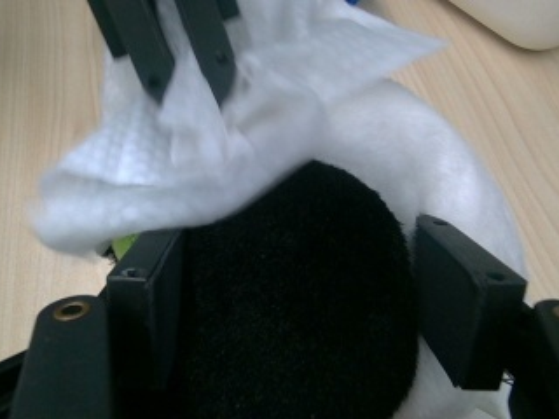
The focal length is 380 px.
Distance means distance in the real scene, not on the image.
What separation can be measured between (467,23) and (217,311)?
34.0cm

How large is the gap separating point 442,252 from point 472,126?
231 millimetres

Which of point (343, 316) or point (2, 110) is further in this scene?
point (2, 110)

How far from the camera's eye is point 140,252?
69mm

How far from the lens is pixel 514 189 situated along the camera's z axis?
0.831 ft

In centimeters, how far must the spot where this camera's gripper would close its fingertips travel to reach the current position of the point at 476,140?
21.0

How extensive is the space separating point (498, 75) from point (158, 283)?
318 mm

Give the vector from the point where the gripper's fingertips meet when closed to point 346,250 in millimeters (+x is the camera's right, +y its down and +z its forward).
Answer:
(12, 2, -31)

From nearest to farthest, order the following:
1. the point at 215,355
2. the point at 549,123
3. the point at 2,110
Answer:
the point at 215,355 < the point at 2,110 < the point at 549,123

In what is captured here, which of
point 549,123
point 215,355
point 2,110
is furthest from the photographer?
point 549,123

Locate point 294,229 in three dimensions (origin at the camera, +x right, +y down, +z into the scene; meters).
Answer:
(0.003, 0.004, 0.081)

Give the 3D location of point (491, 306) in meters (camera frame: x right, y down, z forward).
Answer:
(0.035, 0.016, 0.065)

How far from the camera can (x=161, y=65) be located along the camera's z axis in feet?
0.288

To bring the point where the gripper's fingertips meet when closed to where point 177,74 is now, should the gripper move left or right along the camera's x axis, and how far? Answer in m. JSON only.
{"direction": "left", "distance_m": 0.027}

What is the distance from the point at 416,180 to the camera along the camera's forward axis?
0.092 meters

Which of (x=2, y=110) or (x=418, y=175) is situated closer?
(x=418, y=175)

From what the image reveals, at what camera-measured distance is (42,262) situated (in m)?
0.205

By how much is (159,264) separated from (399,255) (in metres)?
0.050

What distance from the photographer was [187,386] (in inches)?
2.75

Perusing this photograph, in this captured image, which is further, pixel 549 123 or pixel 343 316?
pixel 549 123

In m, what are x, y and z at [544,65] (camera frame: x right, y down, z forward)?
(0.204, -0.112, 0.304)

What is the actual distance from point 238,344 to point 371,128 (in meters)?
0.067

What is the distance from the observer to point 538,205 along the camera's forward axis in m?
0.250

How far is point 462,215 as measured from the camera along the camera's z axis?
9.0cm

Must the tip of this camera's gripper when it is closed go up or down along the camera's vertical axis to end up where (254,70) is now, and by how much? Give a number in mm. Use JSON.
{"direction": "up", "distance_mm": 42}

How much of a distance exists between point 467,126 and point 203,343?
260 millimetres

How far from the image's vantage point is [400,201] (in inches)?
3.55
